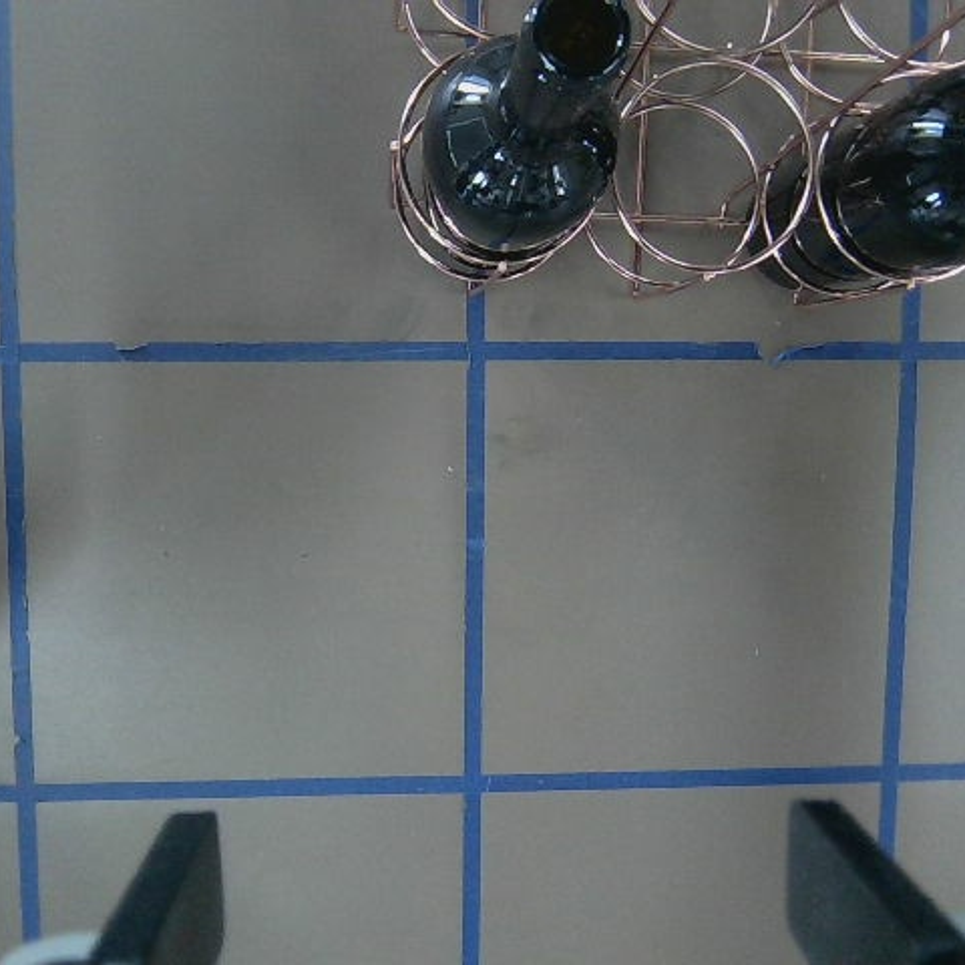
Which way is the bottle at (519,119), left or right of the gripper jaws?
Right.
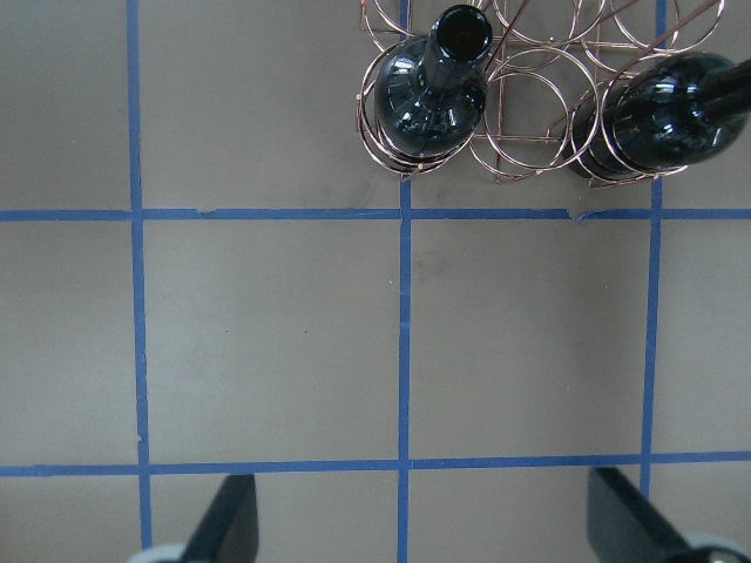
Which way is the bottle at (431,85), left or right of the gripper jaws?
Right.
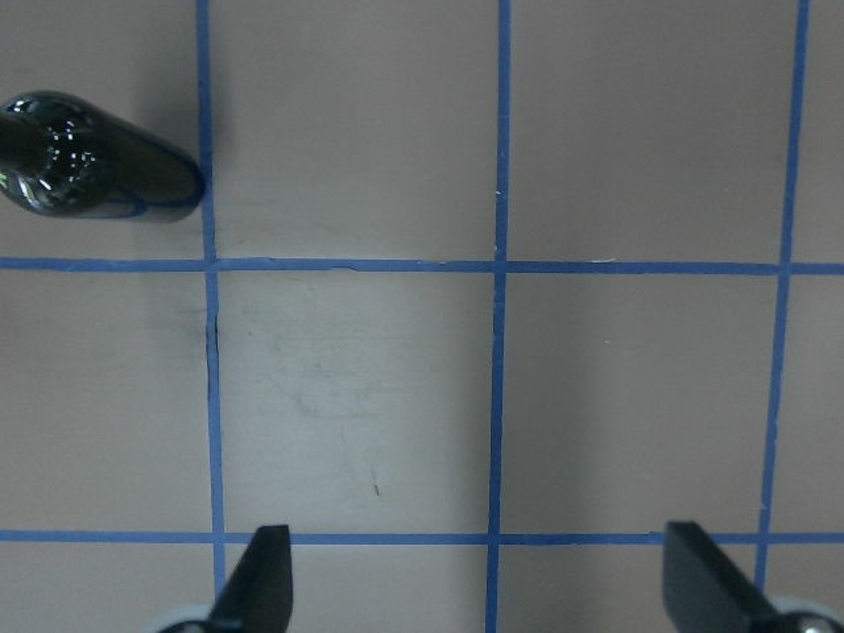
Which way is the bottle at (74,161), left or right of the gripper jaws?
Left.
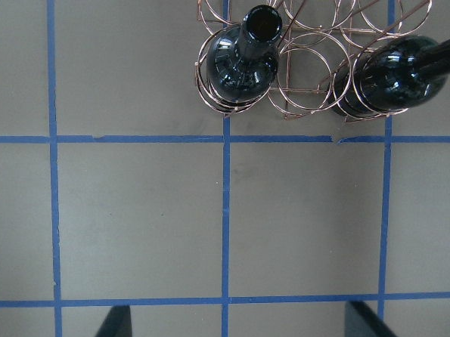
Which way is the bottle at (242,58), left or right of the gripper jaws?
Right.
